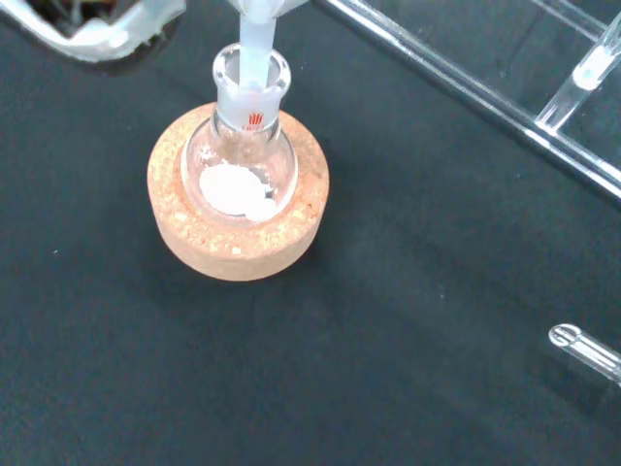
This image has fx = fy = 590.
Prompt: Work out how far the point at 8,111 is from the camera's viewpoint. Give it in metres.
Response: Roughly 0.287 metres from the viewpoint.

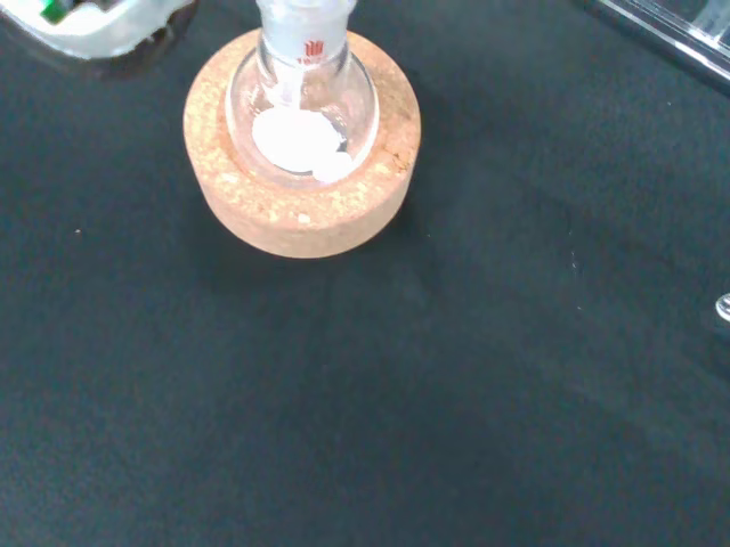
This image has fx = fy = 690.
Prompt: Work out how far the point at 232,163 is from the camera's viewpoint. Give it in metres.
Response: Roughly 0.224 metres from the viewpoint.

